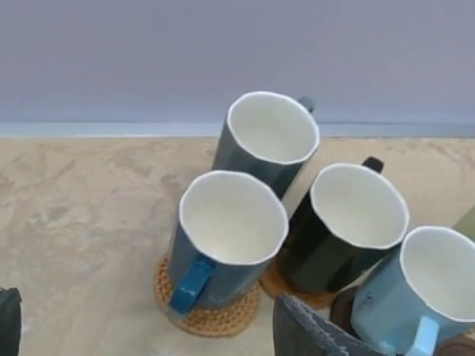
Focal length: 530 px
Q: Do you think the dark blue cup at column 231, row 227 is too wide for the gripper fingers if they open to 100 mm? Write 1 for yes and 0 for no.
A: 0
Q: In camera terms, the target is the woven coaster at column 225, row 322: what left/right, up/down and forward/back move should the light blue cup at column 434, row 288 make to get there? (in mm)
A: 163 mm left, 36 mm down, 48 mm forward.
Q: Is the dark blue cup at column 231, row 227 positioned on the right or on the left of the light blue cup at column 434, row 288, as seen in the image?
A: Left.
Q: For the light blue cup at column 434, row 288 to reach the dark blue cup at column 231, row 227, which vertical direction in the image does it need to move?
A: Up.
